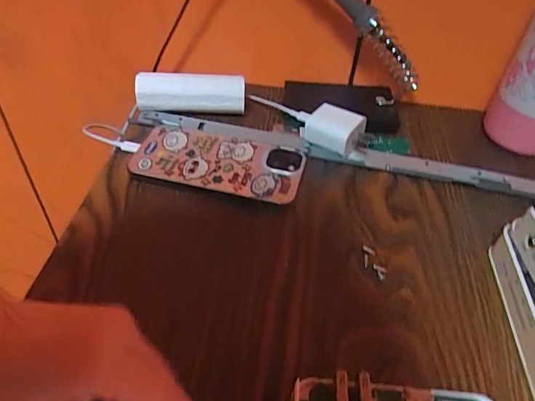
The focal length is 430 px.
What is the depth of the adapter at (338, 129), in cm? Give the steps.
Opposite edges: (307, 117), (359, 138)
Physical size ≈ 5.0 cm
Size in pixels = sqrt((359 - 307)^2 + (138 - 117)^2) = 56 px
Distance from the camera = focal length * physical size / size in pixels = 430 * 5.0 / 56 = 38.4 cm
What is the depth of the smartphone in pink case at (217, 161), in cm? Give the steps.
Opposite edges: (139, 147), (301, 180)
Physical size ≈ 14.3 cm
Size in pixels = sqrt((301 - 139)^2 + (180 - 147)^2) = 165 px
Distance from the camera = focal length * physical size / size in pixels = 430 * 14.3 / 165 = 37.3 cm
